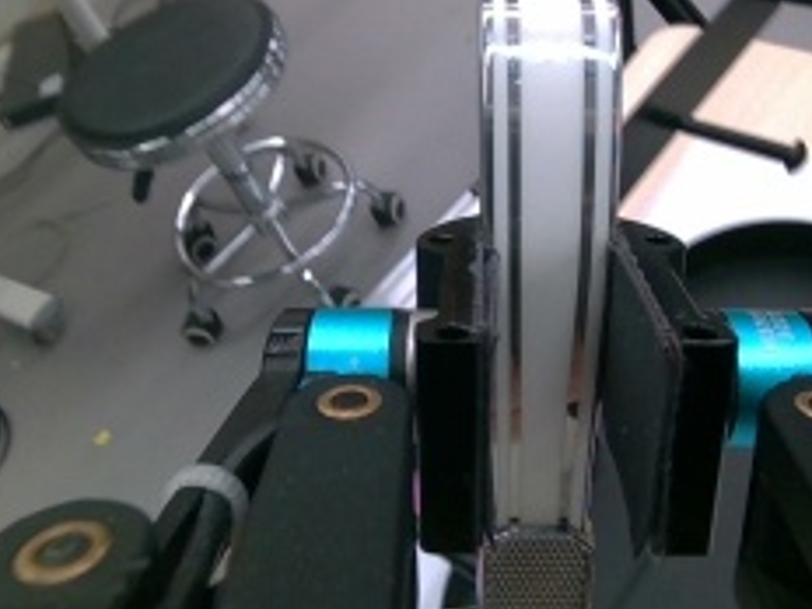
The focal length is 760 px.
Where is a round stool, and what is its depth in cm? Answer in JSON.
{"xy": [166, 89], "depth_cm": 96.6}
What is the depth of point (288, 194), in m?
1.35
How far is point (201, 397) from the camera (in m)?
1.19
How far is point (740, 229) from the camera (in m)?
0.38
